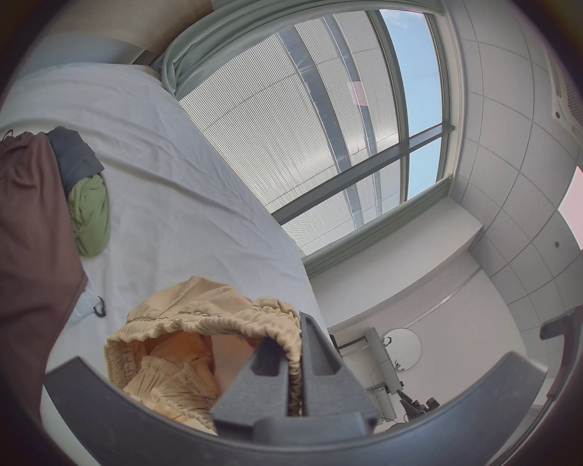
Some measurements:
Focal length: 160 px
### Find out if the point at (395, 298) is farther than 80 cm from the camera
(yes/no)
yes

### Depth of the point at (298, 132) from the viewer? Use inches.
43.3 in

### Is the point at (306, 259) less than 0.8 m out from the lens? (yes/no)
no

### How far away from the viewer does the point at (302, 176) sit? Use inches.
55.3 in

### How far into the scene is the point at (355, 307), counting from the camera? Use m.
1.835 m

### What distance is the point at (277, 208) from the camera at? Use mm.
1578 mm

